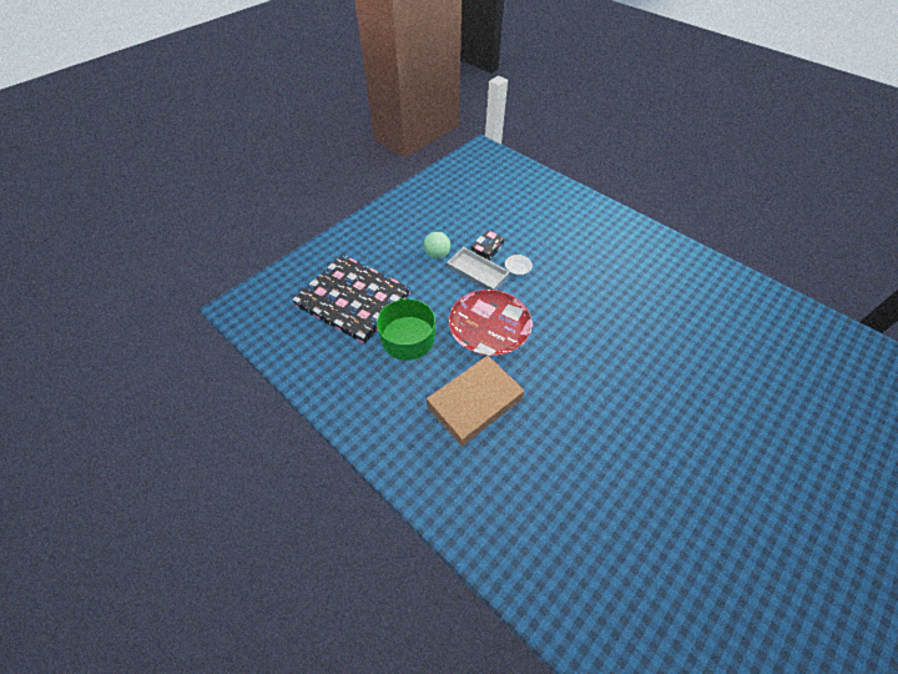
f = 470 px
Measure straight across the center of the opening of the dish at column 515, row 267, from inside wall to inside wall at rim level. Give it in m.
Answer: 0.062
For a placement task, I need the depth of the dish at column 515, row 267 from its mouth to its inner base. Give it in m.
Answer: 0.012
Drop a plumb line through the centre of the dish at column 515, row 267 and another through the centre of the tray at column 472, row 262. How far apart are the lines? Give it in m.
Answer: 0.103
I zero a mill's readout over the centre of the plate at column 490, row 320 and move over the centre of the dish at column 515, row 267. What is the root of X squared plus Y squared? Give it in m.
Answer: 0.201
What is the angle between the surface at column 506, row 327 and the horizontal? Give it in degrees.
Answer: 0
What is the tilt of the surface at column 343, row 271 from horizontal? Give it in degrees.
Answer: 0
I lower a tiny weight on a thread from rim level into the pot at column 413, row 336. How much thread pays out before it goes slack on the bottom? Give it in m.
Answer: 0.061
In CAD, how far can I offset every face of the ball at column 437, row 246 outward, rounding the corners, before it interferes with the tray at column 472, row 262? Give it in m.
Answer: 0.017
